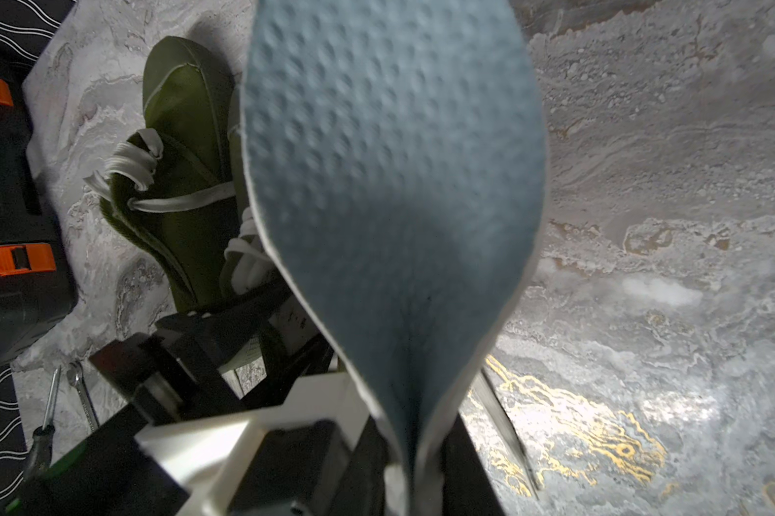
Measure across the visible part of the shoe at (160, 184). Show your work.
True span ≈ 17.5 cm
Endpoints: (156, 43), (164, 270)
Span in the image = √((164 − 156)² + (270 − 43)²) = 227 px
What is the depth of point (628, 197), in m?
0.174
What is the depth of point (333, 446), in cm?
8.7
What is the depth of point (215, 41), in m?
0.289
